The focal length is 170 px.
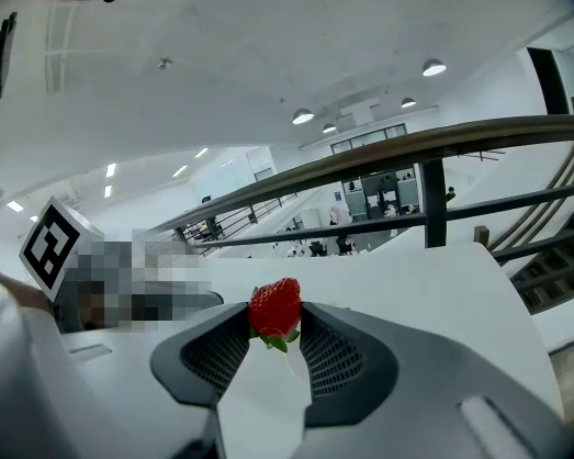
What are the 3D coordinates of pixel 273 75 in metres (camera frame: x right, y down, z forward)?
(-0.239, -3.344, 2.791)

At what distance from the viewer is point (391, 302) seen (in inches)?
10.01

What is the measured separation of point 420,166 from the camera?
365 millimetres

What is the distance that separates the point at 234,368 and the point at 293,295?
0.056 m

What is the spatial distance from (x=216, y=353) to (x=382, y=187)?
7102 mm

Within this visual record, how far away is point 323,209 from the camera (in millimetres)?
7015

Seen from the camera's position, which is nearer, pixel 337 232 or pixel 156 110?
pixel 337 232

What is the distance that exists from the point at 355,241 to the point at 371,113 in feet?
14.164

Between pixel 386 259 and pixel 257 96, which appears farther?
pixel 257 96

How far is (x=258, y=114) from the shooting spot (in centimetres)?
356.4

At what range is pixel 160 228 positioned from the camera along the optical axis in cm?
118.9

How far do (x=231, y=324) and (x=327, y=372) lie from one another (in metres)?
0.055

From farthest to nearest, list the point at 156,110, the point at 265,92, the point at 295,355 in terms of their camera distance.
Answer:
the point at 265,92
the point at 156,110
the point at 295,355

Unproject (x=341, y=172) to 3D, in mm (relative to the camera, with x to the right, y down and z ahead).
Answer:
(159, -161, 453)

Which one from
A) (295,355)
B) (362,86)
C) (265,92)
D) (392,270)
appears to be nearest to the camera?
(295,355)

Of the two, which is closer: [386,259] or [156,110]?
[386,259]

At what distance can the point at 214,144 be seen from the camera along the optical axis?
3.029 meters

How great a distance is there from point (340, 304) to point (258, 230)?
3777 mm

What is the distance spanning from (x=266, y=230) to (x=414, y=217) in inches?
150.58

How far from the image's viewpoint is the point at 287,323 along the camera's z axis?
9.0cm

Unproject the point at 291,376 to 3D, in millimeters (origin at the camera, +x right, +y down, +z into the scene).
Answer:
(9, 209, 194)

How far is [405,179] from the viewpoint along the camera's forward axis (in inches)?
212.54

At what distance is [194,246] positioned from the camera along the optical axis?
104.5cm
